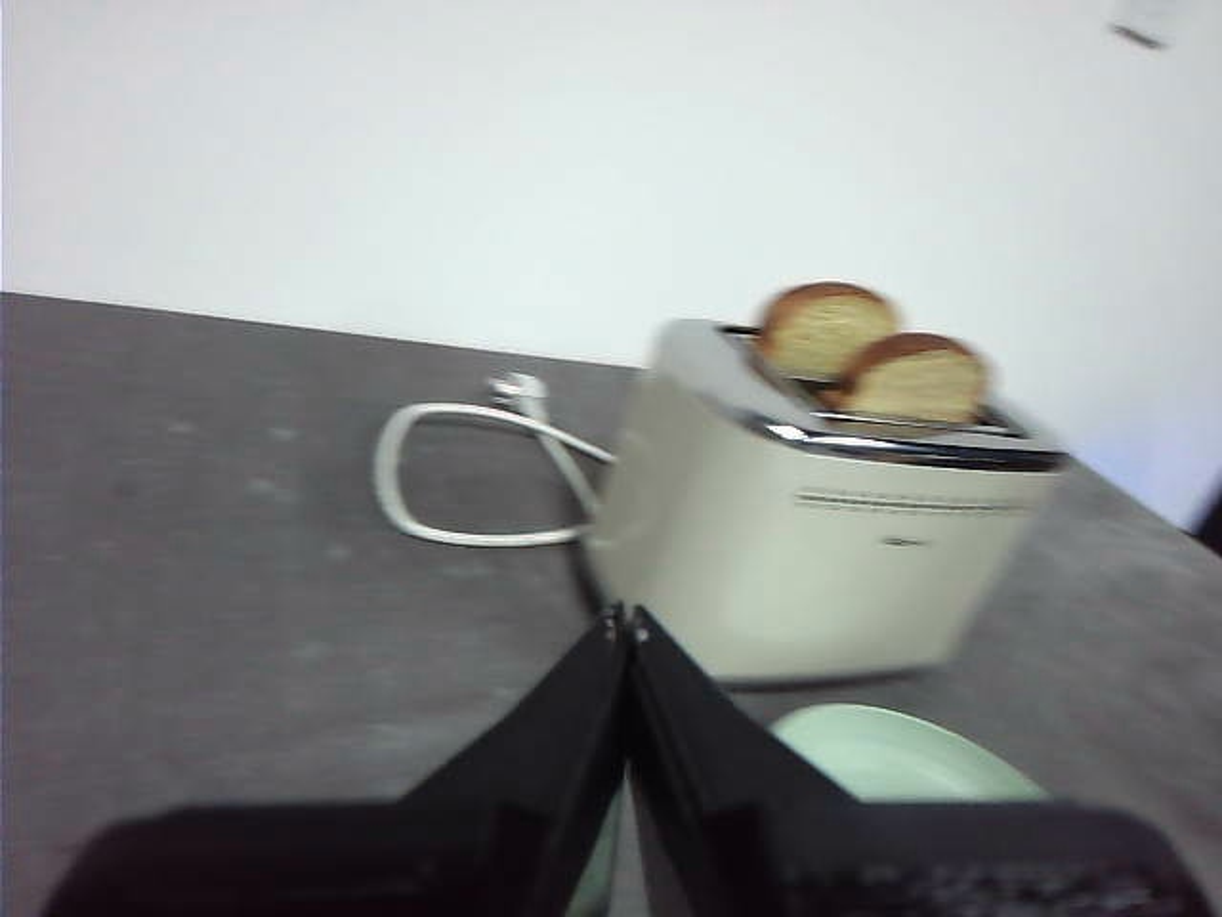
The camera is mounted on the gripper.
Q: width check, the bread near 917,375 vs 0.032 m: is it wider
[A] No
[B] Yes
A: [B]
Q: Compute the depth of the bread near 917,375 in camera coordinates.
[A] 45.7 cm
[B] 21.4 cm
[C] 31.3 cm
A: [A]
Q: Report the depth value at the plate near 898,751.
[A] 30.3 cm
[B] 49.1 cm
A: [B]
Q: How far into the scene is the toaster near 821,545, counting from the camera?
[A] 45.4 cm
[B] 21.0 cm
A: [A]
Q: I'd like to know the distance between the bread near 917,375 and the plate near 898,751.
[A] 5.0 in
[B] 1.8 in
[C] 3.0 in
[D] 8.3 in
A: [D]
